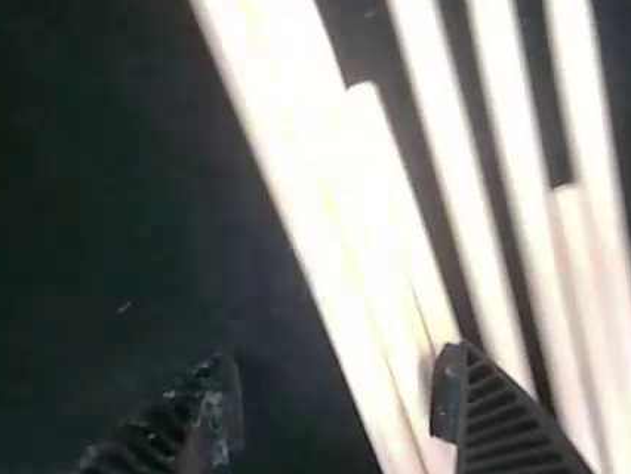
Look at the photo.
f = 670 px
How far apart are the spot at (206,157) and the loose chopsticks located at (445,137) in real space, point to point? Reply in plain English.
I'd say 40 mm.

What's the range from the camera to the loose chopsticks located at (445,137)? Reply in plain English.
114 mm.

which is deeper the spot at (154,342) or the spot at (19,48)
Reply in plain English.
The spot at (154,342).

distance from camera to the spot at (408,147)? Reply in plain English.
Looks like 113 mm.

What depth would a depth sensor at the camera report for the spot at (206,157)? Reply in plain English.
Roughly 114 mm from the viewpoint.

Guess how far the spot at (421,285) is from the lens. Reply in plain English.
About 118 mm from the camera.

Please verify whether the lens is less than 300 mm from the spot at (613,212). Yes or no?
Yes

